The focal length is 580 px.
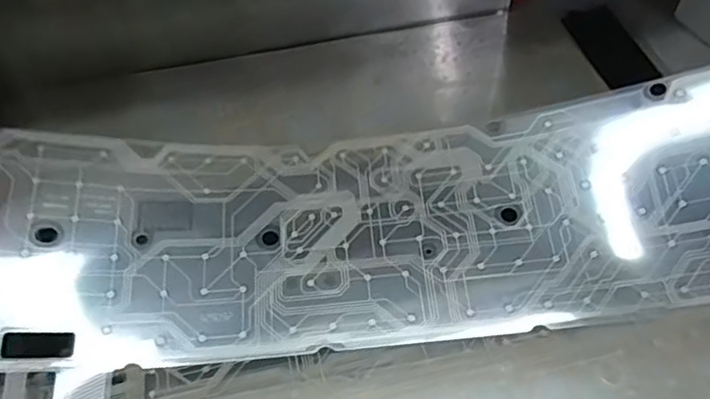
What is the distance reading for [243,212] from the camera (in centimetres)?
31.2

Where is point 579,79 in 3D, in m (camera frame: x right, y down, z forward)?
(0.175, -0.092, 0.455)

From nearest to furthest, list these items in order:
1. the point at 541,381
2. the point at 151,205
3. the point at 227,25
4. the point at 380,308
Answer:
the point at 541,381 < the point at 380,308 < the point at 151,205 < the point at 227,25

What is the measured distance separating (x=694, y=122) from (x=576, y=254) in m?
0.091

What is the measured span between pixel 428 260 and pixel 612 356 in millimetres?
97

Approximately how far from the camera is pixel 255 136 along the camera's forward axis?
42.9 centimetres

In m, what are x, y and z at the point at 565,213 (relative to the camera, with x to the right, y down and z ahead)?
(0.109, 0.007, 0.299)

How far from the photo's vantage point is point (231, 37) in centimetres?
47.1

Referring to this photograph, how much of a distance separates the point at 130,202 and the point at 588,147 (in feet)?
0.790

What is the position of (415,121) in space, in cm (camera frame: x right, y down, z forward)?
(4.5, -5.7, 43.1)

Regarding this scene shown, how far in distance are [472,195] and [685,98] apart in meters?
0.119

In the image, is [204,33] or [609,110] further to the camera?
[204,33]

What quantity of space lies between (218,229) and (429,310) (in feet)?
0.384

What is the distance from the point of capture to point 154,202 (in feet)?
1.011

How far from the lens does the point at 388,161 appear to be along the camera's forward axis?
32.5 centimetres

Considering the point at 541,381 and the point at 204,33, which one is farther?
the point at 204,33

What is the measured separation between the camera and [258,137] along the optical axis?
0.428m

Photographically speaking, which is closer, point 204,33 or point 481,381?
point 481,381

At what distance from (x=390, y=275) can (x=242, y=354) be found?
8.1 centimetres

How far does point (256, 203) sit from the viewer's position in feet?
1.032

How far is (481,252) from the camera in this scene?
29.2cm

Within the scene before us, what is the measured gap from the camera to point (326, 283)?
0.948ft

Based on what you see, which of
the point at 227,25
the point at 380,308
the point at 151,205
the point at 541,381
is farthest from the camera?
the point at 227,25
